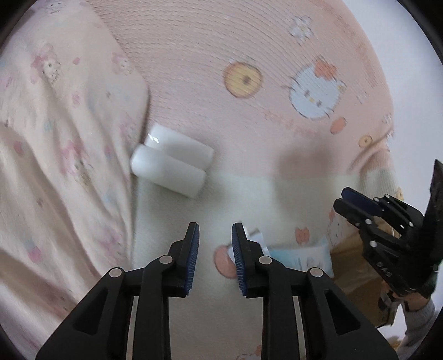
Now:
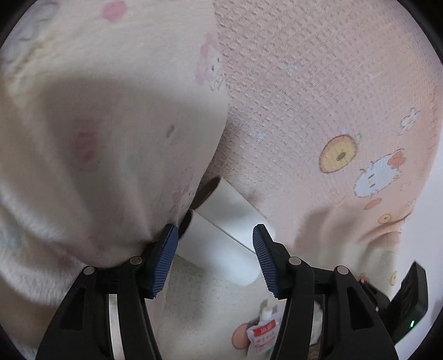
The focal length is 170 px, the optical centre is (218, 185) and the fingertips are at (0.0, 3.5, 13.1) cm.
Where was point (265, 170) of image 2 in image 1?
[189, 110]
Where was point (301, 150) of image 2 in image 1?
[207, 87]
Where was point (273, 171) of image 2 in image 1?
[195, 109]
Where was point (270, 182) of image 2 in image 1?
[197, 118]
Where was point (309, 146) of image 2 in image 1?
[211, 82]
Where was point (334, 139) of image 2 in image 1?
[227, 69]
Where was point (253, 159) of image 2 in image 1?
[177, 106]
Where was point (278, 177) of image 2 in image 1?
[201, 112]
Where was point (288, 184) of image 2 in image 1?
[214, 115]
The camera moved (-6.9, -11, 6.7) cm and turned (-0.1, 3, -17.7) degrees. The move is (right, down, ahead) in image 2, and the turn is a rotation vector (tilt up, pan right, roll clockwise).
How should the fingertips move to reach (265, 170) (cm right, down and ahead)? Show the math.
In image 1: (189, 110)
Lens distortion: too large to triangulate
Depth ≈ 17.1 cm
Right of the camera ≈ 4.9 cm
Down from the camera ≈ -1.6 cm
Offset = (right, down, depth) − fingertips = (4.9, -1.6, 17.1) − (0.0, 3.5, 13.1) = (4.9, -5.1, 4.0) cm
Between the fingers? no
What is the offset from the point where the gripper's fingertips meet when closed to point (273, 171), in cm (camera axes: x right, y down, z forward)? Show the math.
In image 1: (195, 109)
Lens distortion: too large to triangulate
Depth ≈ 17.3 cm
Right of the camera ≈ 5.8 cm
Down from the camera ≈ -1.5 cm
Offset = (right, down, depth) − fingertips = (5.8, -1.5, 17.3) − (0.0, 3.5, 13.1) = (5.8, -5.0, 4.2) cm
Between the fingers? no
